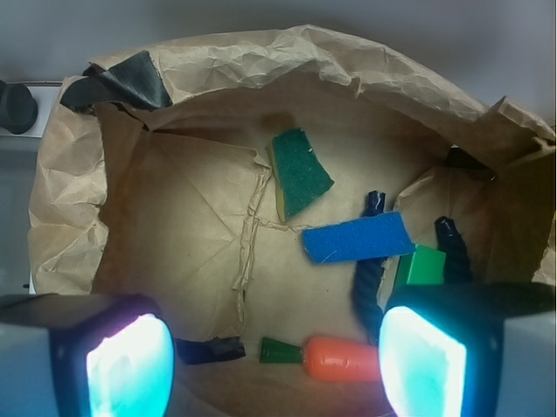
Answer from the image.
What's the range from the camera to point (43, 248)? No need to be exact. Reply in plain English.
It's about 112 mm away.
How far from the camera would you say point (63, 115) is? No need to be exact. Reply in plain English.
Depth: 107 mm.
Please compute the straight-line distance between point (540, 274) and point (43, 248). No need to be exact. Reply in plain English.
220 mm
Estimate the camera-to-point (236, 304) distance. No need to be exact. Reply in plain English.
211 mm.
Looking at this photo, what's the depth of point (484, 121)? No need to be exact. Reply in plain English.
It's about 124 mm away.
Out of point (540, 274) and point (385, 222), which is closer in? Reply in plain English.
point (540, 274)
